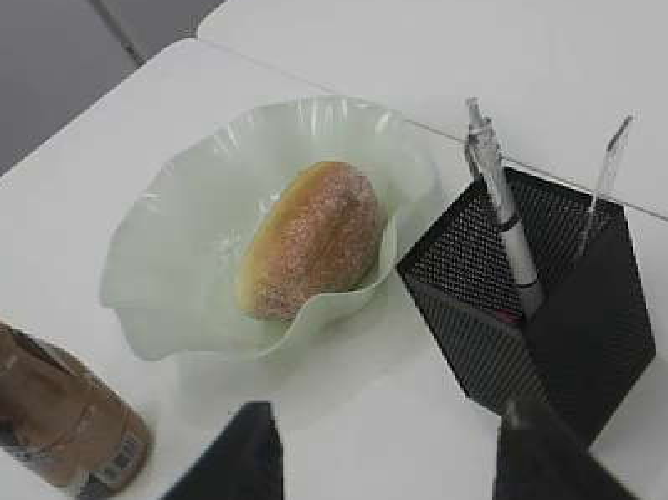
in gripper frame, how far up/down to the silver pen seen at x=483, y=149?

down: 36mm

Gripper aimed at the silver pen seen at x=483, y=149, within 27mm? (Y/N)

N

